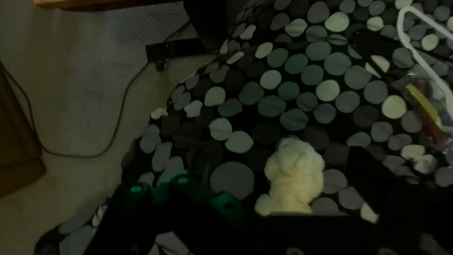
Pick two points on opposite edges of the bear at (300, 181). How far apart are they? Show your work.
Physical size ≈ 10.7 cm
Edges: (264, 172), (324, 187)
Size in the image = √((324 - 264)² + (187 - 172)²) = 62 px
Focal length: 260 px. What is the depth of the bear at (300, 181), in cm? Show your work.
Distance from the camera = focal length × physical size / size in the image = 260 × 10.7 / 62 = 44.9 cm
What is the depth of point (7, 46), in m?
1.299
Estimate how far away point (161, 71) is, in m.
1.245
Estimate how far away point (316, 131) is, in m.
0.492
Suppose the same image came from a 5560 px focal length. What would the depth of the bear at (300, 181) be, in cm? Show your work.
Distance from the camera = focal length × physical size / size in the image = 5560 × 10.7 / 62 = 959.5 cm
